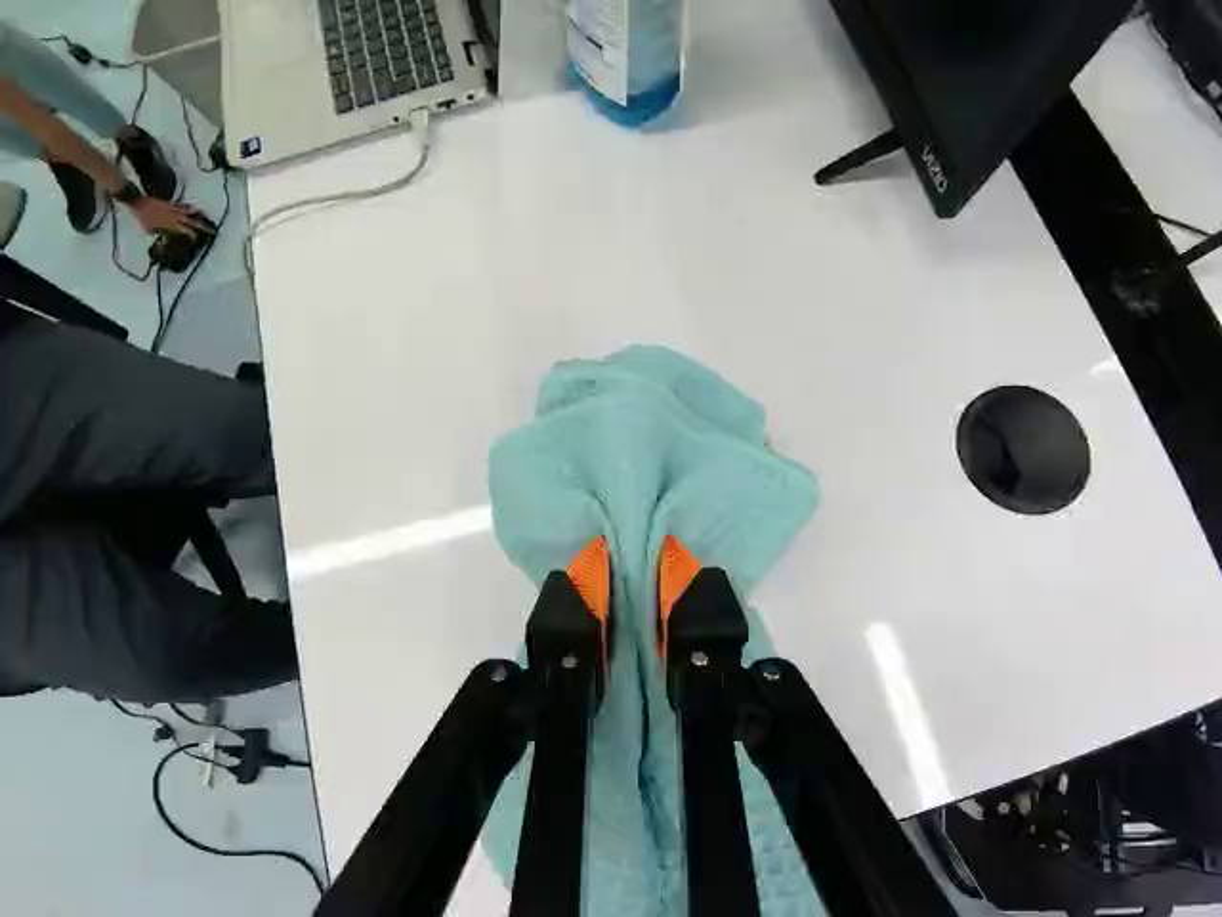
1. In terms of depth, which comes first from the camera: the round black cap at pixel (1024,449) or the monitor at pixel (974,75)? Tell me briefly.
The monitor is closest.
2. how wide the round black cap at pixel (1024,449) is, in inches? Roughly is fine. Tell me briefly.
Approximately 4 inches.
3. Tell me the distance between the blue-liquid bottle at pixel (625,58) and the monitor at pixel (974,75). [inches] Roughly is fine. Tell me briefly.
It's about 9 inches.
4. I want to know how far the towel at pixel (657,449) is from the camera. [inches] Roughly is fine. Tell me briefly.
Somewhere near 7 inches.
